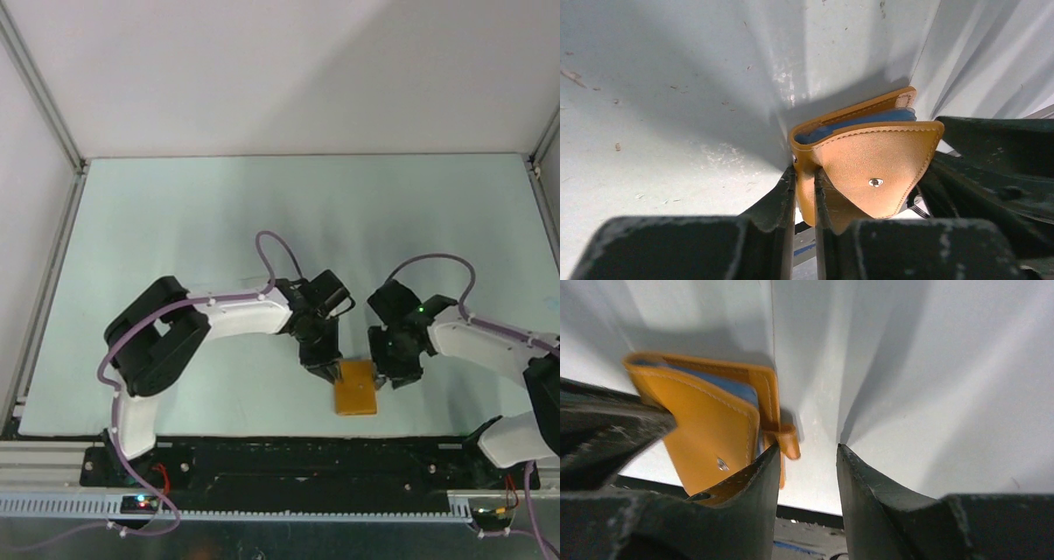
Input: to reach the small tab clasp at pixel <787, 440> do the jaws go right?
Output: no
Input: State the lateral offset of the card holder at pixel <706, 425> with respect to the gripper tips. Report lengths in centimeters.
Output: 5.2 cm left
